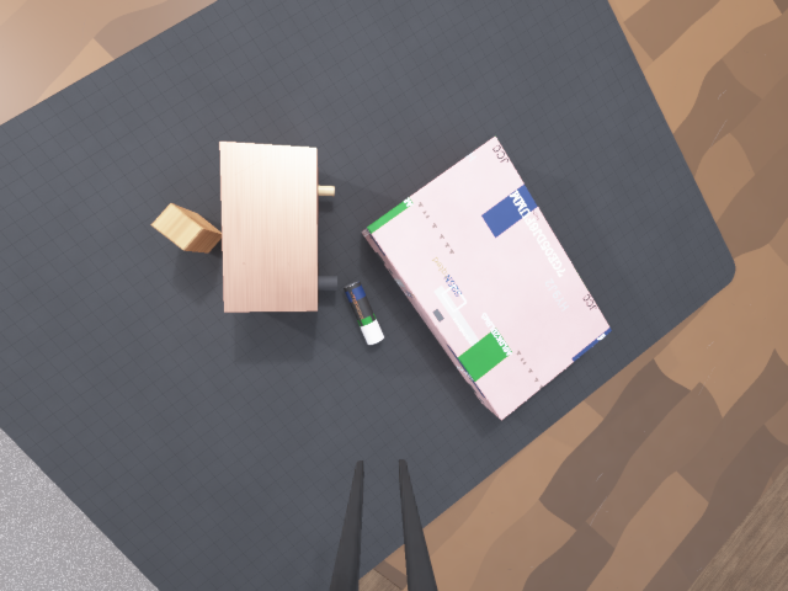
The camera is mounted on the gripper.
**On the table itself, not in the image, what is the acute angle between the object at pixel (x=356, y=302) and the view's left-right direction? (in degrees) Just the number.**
67

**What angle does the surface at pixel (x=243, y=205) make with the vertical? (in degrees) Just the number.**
90

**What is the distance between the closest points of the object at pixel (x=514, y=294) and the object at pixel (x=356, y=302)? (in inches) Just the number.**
1.0

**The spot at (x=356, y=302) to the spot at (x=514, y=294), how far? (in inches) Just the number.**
4.8

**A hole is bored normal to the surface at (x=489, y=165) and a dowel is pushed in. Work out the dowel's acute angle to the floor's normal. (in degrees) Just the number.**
0

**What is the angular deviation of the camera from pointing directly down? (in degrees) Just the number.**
12

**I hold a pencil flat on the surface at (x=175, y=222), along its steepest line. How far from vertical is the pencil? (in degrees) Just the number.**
90

